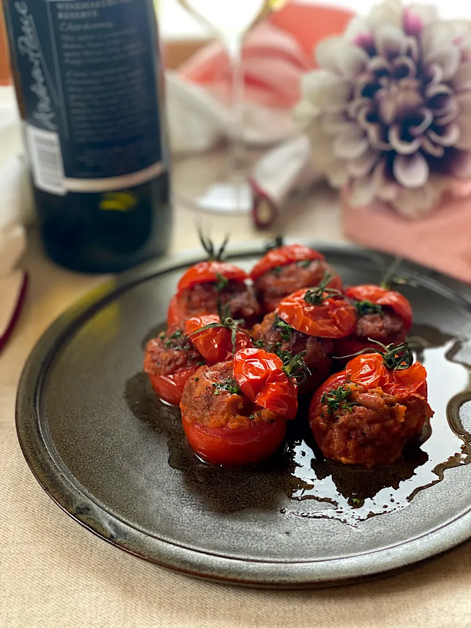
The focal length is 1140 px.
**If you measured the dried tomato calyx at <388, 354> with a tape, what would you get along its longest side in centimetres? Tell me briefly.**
Estimated 3.3 centimetres.

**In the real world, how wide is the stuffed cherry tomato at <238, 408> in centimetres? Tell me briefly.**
Looks like 4.6 centimetres.

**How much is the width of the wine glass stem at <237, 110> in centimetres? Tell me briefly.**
0.8 centimetres

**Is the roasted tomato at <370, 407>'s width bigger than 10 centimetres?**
Nope.

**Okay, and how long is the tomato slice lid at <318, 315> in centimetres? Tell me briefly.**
About 3.6 centimetres.

